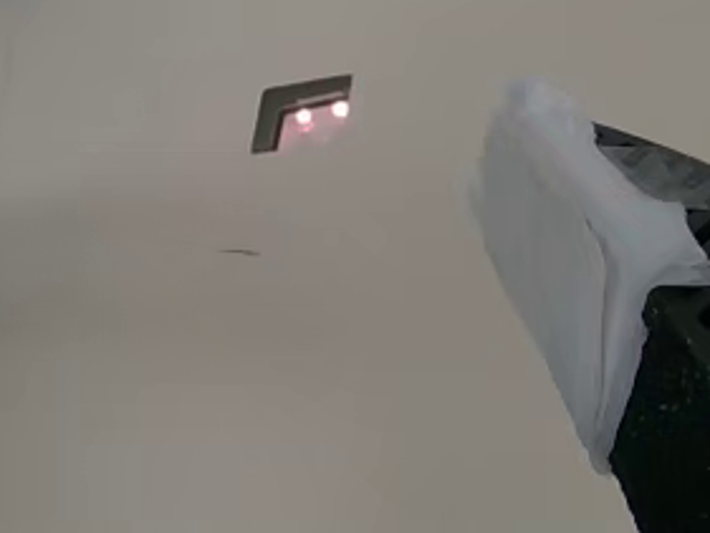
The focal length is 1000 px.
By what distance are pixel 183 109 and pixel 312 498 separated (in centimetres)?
28.8

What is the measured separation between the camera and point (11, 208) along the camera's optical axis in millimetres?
673

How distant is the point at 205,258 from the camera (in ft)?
1.916

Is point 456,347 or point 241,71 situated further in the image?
point 241,71

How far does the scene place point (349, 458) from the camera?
1.611ft

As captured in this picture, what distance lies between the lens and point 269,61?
0.644 metres

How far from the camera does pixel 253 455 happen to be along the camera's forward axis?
0.510 metres

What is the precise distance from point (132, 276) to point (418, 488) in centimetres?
22.8

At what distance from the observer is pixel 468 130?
21.88 inches

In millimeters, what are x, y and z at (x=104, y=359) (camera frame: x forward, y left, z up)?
(577, 146, -54)

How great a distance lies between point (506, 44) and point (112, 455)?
320mm

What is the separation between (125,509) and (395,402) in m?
0.154

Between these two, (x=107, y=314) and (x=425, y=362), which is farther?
(x=107, y=314)

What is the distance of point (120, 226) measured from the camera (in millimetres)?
624

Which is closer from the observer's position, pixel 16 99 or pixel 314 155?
pixel 314 155

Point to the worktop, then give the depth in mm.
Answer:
(269,463), 505 mm

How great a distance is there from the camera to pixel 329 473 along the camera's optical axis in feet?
1.612

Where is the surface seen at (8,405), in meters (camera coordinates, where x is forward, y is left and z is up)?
(0.588, 0.207, -0.083)
